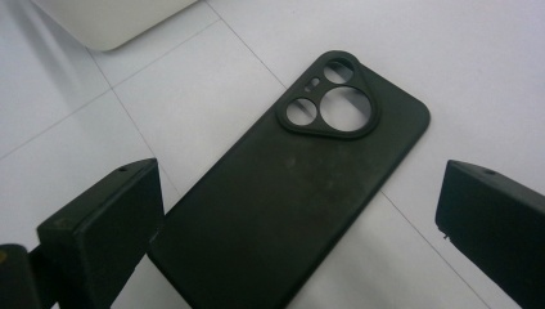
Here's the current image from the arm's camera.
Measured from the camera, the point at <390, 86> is 6in away.
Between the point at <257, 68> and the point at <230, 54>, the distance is 1in.
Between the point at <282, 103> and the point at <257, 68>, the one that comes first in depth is the point at <282, 103>.
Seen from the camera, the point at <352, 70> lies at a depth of 7in.
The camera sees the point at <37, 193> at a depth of 7in.
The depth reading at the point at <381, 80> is 7in.
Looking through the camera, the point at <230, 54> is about 8in away.
